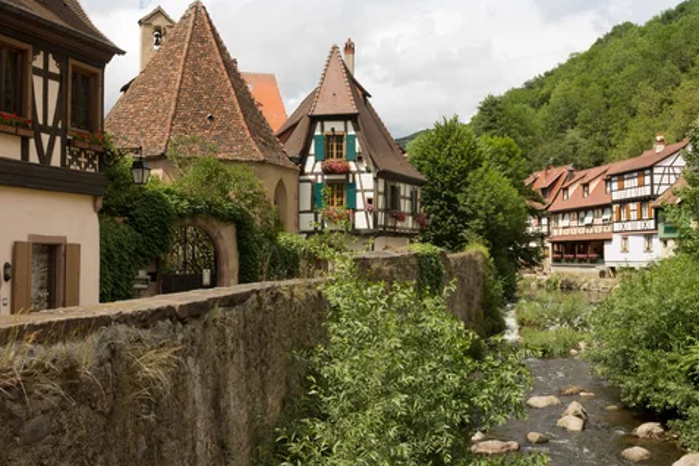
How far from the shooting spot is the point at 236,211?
1963 cm

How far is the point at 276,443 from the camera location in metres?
8.13

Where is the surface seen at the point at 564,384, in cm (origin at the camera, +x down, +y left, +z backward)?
(466, -662, -2522)

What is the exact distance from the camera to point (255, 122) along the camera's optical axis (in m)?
25.7

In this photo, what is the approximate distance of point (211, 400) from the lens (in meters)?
6.73

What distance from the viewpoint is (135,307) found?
18.8 feet

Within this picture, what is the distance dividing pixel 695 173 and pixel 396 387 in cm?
2724

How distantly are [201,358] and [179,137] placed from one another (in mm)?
17381

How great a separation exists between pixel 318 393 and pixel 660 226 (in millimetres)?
49889

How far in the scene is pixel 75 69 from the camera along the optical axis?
1423 cm

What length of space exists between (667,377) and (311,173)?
18.9 meters

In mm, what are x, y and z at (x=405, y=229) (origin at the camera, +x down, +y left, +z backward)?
(-170, -2560, -37612)

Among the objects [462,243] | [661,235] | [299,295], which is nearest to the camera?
[299,295]

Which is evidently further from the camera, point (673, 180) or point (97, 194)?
point (673, 180)

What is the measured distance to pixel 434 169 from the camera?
43.5 meters

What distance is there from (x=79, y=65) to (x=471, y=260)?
1886cm

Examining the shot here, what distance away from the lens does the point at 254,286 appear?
855 cm

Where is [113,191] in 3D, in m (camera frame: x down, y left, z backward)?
(-0.82, 4.65, -16.16)

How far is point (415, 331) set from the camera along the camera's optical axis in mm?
8607

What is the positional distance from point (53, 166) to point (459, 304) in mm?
14833

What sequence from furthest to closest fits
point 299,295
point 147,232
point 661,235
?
point 661,235 > point 147,232 > point 299,295

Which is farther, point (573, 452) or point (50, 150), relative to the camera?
point (573, 452)

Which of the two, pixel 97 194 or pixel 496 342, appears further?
pixel 97 194
